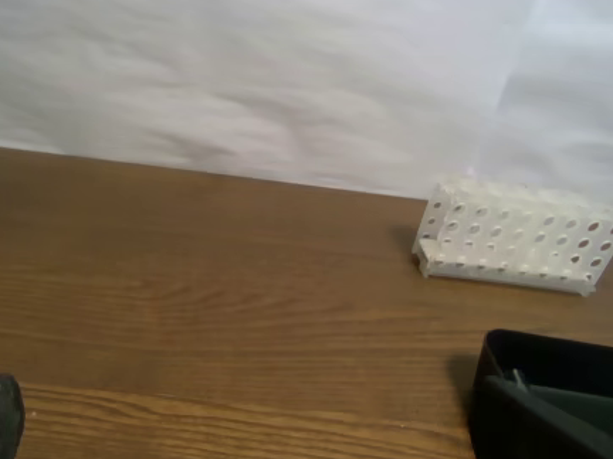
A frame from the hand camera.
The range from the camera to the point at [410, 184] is 66 cm.
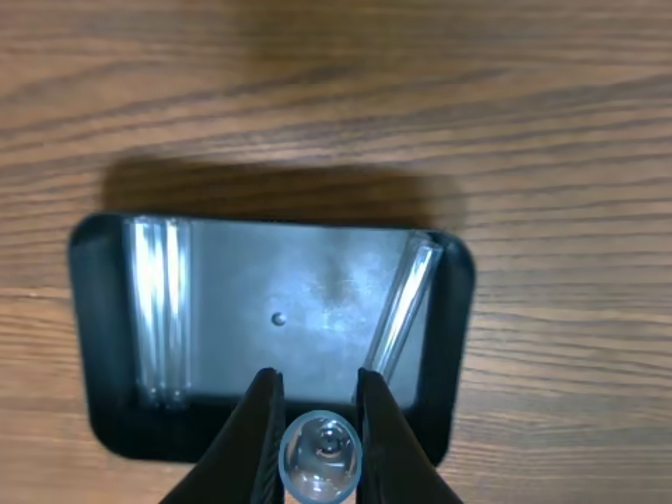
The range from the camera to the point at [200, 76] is 22 cm.
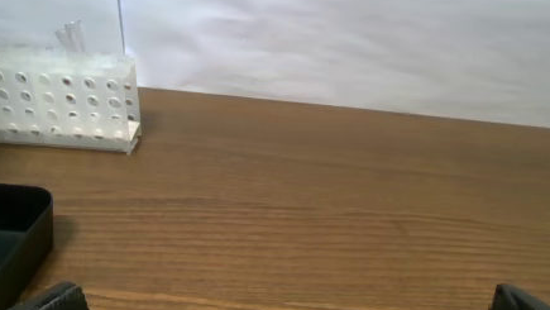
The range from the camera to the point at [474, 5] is 55 cm.
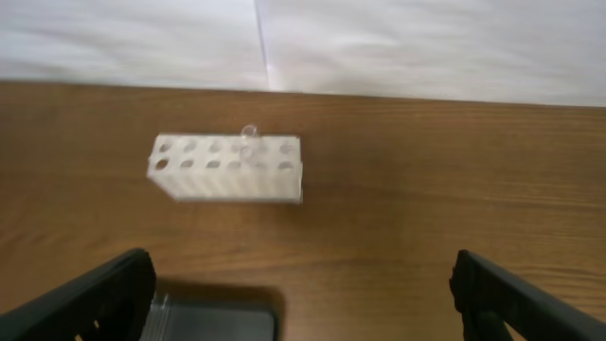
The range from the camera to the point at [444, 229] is 41 cm.
